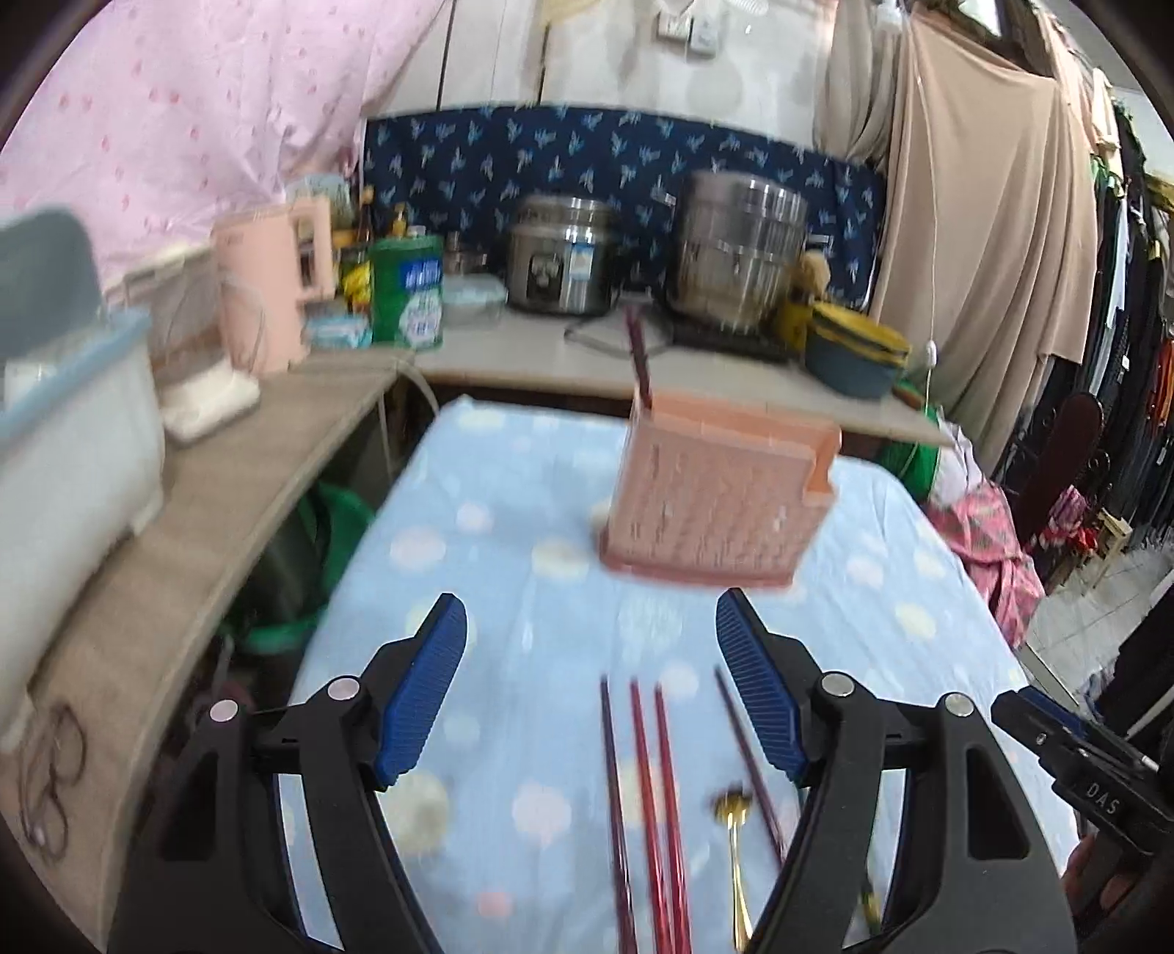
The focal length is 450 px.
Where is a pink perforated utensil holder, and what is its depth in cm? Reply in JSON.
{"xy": [723, 492], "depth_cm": 32.3}
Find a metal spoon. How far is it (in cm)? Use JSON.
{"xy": [731, 806], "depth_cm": 21.1}
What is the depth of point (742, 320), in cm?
82.8
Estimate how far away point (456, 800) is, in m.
0.205
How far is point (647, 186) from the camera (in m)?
0.968
